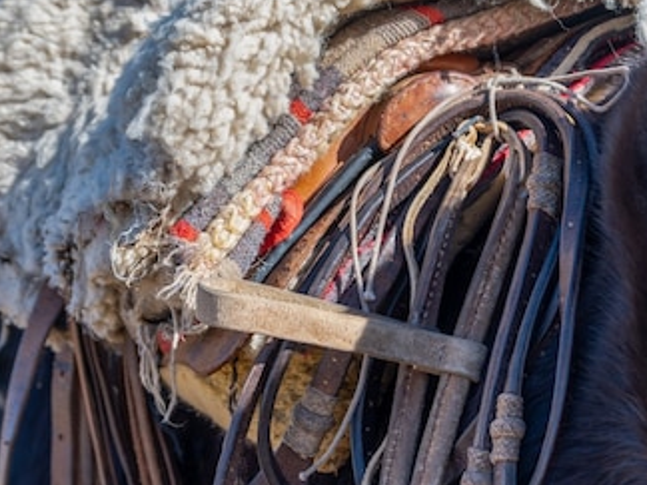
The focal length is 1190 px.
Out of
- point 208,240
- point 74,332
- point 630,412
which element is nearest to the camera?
point 630,412

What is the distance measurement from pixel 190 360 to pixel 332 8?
1.52 feet

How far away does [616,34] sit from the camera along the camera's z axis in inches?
56.3

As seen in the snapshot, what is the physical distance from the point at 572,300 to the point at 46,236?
0.78 m

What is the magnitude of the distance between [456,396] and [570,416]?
0.38 feet

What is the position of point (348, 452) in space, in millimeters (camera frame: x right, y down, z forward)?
(27, 233, 1331)

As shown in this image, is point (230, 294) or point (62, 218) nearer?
point (230, 294)

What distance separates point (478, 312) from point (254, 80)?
0.40 m

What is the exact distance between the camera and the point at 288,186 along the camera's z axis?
143 centimetres

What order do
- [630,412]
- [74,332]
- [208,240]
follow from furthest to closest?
[74,332]
[208,240]
[630,412]

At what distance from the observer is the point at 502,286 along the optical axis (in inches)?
48.1

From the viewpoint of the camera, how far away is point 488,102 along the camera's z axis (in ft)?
4.39

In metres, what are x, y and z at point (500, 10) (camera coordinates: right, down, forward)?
(0.22, -0.28, 1.44)

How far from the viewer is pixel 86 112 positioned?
1.70 metres

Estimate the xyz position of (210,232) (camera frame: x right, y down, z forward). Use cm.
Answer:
(-13, -1, 140)

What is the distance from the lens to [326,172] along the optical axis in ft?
4.77

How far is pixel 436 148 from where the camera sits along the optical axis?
4.44 feet

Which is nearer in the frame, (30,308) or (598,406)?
(598,406)

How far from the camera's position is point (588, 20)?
4.77ft

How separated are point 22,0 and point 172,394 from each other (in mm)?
792

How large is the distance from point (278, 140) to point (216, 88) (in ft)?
0.33

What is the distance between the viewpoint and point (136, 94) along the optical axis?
1.47 metres
